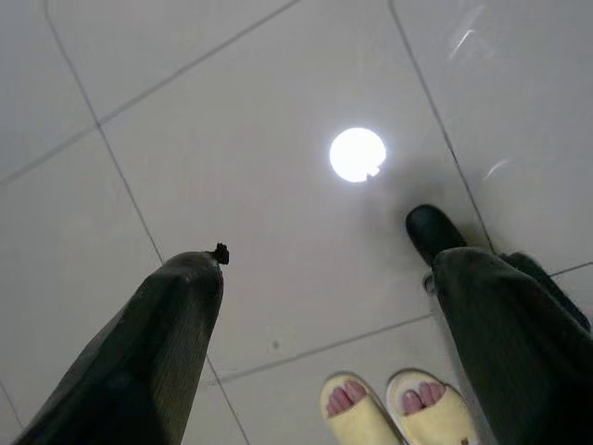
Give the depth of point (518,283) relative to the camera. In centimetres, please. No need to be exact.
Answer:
Roughly 7cm
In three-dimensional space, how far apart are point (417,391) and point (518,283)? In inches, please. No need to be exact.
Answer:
Roughly 28in
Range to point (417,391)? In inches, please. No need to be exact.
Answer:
Roughly 27in
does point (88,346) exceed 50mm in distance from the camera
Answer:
Yes
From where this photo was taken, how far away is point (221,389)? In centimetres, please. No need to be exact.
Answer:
Roughly 83cm
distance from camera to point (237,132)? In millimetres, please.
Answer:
Roughly 712mm
